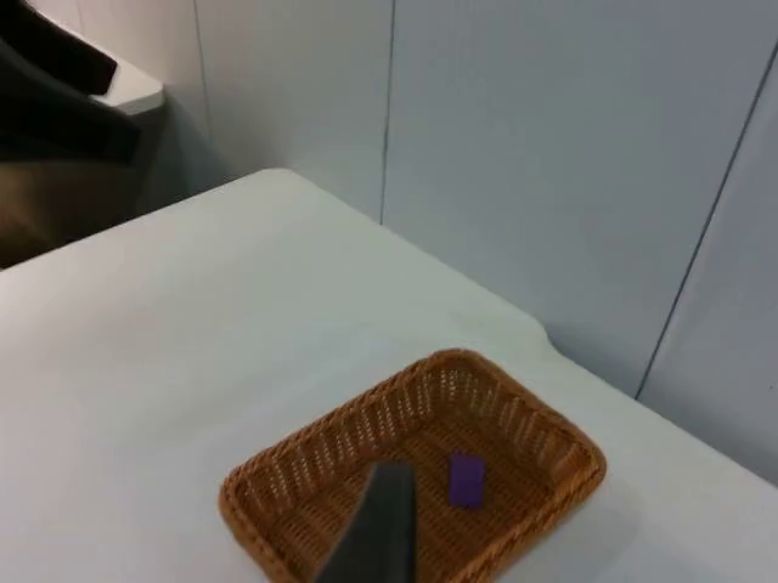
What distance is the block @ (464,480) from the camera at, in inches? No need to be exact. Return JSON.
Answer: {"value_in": 26}
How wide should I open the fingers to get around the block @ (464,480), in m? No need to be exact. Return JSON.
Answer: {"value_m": 0.03}
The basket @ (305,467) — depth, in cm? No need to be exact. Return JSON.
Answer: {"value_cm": 64}
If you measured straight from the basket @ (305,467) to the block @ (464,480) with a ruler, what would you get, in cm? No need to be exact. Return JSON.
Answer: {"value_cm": 14}
